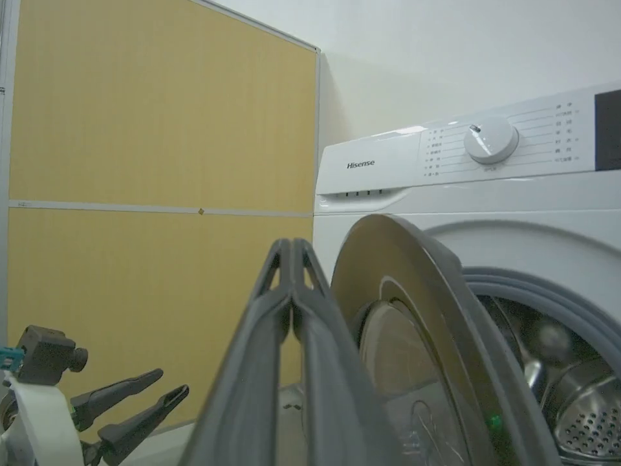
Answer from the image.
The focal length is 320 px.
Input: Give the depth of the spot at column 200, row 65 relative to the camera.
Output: 93.2 centimeters
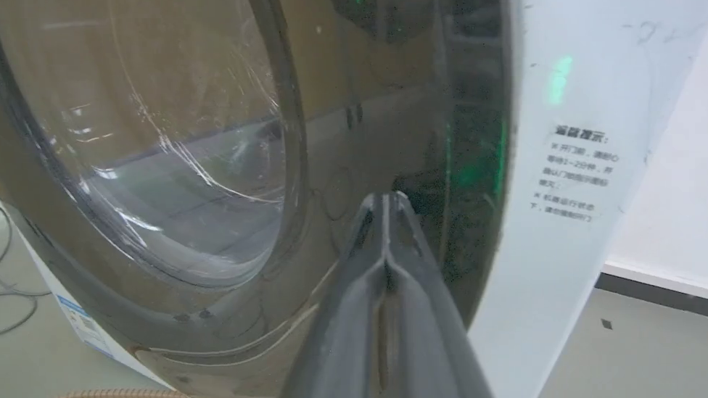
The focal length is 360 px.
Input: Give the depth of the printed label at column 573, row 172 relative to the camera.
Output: 15.8 centimeters
